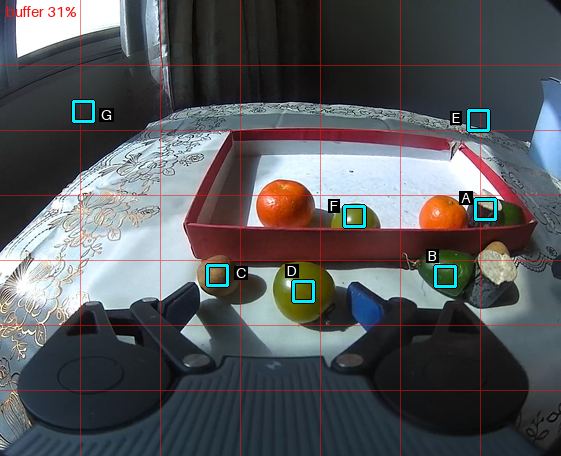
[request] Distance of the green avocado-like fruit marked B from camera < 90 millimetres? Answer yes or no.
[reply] No
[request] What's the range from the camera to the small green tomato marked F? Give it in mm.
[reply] I'd estimate 169 millimetres.
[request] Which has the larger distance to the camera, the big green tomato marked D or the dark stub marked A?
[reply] The dark stub is further away.
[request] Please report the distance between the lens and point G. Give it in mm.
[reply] About 537 millimetres.
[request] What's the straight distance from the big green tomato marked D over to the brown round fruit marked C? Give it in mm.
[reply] That's roughly 51 millimetres.
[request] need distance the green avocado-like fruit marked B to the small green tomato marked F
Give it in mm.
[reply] Around 75 millimetres.
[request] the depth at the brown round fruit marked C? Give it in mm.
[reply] 149 millimetres from the camera.
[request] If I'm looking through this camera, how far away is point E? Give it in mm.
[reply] Around 893 millimetres.
